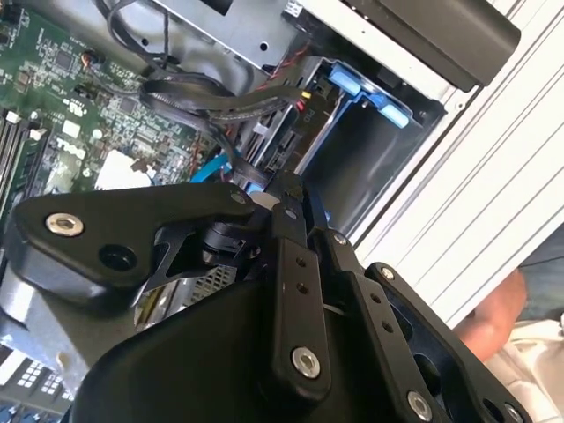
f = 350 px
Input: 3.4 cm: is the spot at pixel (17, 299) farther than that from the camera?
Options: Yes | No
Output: Yes
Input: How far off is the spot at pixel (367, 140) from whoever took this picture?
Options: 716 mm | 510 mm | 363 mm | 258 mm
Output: 258 mm
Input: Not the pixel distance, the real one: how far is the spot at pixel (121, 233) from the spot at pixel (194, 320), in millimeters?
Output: 24 mm
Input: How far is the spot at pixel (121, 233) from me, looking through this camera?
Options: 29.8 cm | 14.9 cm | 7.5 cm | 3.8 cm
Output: 7.5 cm
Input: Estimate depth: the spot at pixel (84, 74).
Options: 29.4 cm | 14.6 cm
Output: 29.4 cm
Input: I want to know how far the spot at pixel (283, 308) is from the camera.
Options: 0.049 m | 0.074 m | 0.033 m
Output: 0.074 m
